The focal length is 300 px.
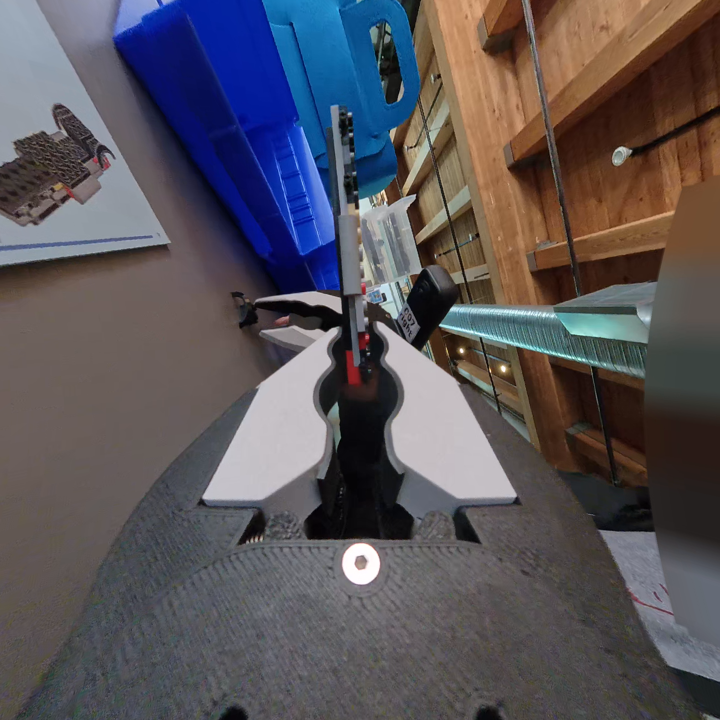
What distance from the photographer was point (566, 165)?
304.1cm

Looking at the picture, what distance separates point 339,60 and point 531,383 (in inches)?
167.65

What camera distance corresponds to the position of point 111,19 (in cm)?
19.4

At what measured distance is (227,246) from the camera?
0.270m

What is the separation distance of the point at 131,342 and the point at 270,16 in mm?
663

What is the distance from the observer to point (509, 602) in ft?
0.151

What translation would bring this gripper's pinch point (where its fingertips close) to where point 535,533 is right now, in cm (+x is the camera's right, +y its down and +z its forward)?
(3.4, 4.9, -9.4)

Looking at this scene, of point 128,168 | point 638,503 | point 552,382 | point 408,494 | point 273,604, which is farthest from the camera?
point 552,382

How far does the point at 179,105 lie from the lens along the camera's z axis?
21.4cm

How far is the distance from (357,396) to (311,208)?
0.243 m

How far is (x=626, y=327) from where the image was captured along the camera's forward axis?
1.795 metres

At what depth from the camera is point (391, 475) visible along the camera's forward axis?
0.072 m

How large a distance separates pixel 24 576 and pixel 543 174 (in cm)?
450.8

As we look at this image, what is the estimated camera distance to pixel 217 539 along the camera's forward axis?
0.188ft

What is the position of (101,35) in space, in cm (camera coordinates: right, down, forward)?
(-15.0, -18.8, 17.5)

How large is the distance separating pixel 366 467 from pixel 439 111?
5.803 m

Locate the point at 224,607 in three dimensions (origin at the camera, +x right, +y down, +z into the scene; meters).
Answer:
(-0.020, 0.037, 0.045)

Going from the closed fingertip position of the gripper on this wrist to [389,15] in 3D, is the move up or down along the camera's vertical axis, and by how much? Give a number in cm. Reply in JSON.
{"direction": "up", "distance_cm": 54.3}

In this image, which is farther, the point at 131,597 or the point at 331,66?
the point at 331,66

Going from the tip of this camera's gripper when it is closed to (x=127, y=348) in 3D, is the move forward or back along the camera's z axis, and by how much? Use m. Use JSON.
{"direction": "back", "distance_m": 0.035}

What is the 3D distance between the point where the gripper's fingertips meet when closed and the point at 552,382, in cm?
458.3

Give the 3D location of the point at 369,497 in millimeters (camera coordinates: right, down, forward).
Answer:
(11, 153, 337)

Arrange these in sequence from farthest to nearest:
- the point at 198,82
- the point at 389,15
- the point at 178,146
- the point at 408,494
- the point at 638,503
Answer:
the point at 389,15, the point at 638,503, the point at 178,146, the point at 198,82, the point at 408,494

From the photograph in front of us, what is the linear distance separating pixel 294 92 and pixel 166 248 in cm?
53.2

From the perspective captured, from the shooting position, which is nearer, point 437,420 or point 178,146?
point 437,420

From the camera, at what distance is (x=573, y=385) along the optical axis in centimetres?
395.4
